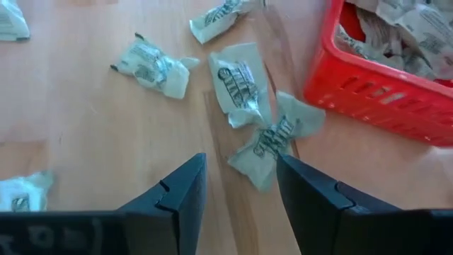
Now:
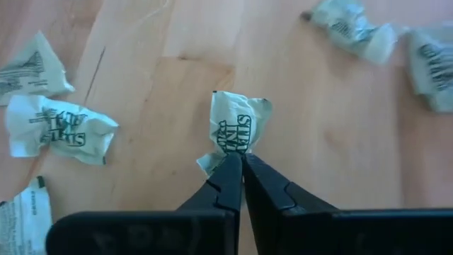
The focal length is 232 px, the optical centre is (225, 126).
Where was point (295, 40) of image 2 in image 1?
[107, 93]
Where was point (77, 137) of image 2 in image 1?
out of view
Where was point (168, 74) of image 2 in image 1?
out of view
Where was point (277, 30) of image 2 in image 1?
[87, 88]
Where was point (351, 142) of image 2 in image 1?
hidden
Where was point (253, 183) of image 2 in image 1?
on the gripper
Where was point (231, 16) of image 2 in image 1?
[37, 87]
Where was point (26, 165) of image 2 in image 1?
out of view
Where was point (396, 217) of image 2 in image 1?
on the gripper
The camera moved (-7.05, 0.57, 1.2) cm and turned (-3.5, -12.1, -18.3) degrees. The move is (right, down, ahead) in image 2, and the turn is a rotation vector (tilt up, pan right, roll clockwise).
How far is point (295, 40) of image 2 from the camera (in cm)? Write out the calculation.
In image 1: (107, 93)
Lens distortion: small
Without the rotation = (107, 93) rotated by (3.5, 12.1, 18.3) degrees = (179, 56)
Shift in x = 179 − 295 = -116 px
Pixels from centre = 179 − 225 = -46 px
Depth = (focal length × move right − pixels from centre × move ahead) / shift = (232 × (-7.05) − (-46) × 1.2) / (-116) = (-1635.6 − (-55.2)) / (-116) = -1580.4 / (-116) = 13.6 cm
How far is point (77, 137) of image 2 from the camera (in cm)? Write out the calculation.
In image 1: out of view, so can't triangulate
Estimated depth ≈ 11.2 cm
